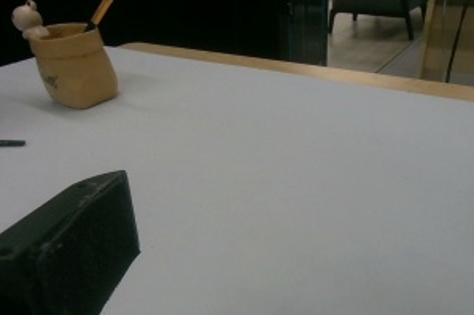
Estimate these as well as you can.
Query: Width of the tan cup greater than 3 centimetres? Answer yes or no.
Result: Yes.
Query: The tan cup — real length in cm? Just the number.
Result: 10.3
